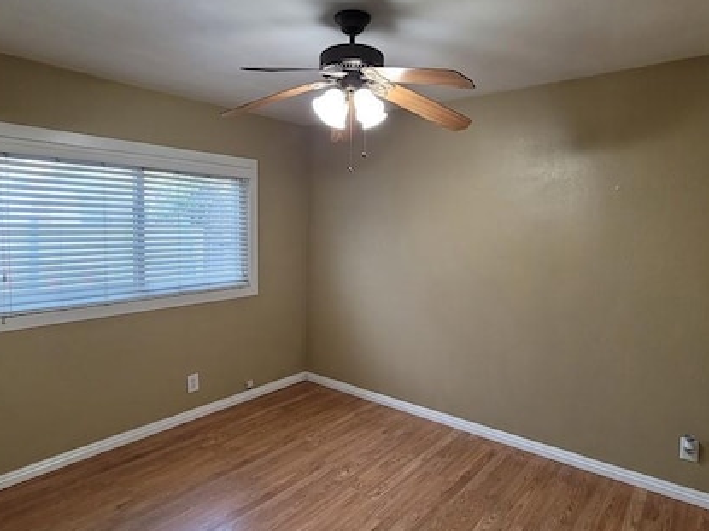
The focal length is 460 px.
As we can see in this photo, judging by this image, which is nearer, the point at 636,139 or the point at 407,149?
the point at 636,139

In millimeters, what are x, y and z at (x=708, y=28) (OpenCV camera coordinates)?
(1583, -1065, 1987)

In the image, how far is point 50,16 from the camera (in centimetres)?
199

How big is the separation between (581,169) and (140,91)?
285cm

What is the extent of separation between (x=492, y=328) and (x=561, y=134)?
135cm

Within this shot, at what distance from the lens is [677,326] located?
2496mm

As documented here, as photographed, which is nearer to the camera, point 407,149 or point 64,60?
point 64,60

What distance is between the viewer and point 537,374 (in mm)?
3034

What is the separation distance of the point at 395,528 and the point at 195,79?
109 inches

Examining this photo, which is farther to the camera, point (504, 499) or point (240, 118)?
point (240, 118)

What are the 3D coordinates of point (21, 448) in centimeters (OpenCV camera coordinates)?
(-188, 102, 269)

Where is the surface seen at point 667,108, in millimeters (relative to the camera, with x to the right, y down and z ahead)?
(1699, -858, 2438)

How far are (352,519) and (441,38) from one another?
2.41m

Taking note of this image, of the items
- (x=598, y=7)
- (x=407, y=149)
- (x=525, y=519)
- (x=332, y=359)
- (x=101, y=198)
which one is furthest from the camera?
(x=332, y=359)

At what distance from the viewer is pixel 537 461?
9.72 ft

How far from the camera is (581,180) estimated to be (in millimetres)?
2754

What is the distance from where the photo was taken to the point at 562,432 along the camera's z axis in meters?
2.96

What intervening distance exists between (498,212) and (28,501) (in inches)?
125

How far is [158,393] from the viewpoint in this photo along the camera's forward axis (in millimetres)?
3285

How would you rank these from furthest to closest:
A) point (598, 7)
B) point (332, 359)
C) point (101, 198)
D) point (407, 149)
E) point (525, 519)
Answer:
point (332, 359), point (407, 149), point (101, 198), point (525, 519), point (598, 7)

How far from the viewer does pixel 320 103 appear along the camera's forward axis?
2.00 meters

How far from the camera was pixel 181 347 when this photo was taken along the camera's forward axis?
3.40 meters

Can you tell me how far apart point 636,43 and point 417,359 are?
2.48m
